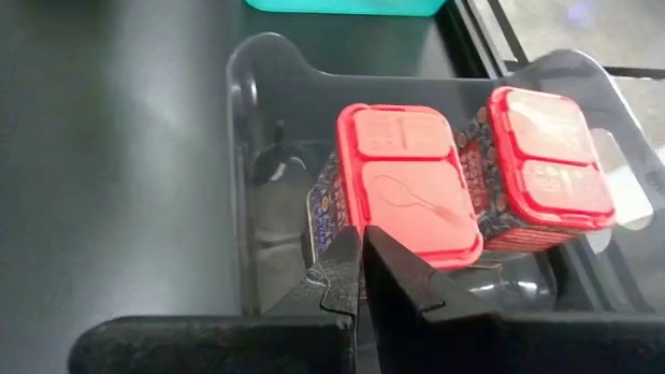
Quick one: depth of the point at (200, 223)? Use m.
0.192 metres
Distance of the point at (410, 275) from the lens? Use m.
0.073 metres
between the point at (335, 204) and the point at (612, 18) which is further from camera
the point at (612, 18)
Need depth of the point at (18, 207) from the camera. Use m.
0.176 metres
